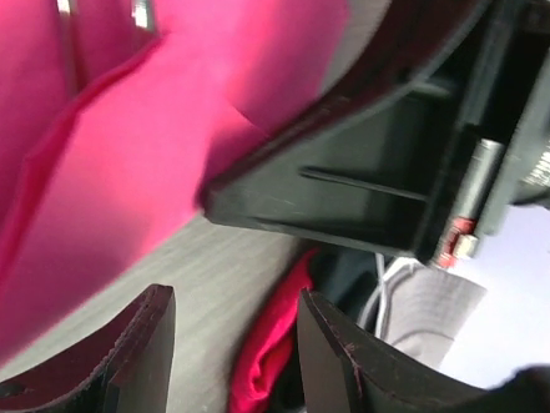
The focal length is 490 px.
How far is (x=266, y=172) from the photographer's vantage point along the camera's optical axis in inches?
6.87

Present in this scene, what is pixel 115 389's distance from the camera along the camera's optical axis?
76mm

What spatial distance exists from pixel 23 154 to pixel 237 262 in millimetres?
123

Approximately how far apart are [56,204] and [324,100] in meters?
0.11

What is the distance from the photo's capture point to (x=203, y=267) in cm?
20.2

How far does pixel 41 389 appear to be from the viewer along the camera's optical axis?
0.07m

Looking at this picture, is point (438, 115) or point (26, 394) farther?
point (438, 115)

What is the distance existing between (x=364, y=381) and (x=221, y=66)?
0.12m

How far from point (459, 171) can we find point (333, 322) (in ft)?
0.31

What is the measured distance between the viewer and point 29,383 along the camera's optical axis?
7.2 cm

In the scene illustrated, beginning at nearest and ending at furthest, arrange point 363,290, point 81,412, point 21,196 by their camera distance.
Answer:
1. point 81,412
2. point 21,196
3. point 363,290

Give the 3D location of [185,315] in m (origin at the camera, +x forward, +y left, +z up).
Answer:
(0.201, 0.038, -0.045)

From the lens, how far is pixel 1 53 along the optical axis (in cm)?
10.5

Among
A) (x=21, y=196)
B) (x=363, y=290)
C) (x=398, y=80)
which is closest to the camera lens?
(x=21, y=196)

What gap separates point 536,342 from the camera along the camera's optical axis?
0.81 m

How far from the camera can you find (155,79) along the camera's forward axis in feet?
0.47

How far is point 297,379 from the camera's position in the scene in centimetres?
26.6

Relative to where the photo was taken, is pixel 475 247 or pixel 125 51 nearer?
pixel 125 51

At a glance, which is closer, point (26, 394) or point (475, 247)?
point (26, 394)

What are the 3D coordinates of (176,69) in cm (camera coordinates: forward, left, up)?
(14.9, 3.0, 4.1)

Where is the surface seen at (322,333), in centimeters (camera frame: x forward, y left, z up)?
(10.3, -1.0, -2.7)

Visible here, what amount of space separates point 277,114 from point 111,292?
0.10 metres

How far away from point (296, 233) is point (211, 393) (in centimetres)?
11.2
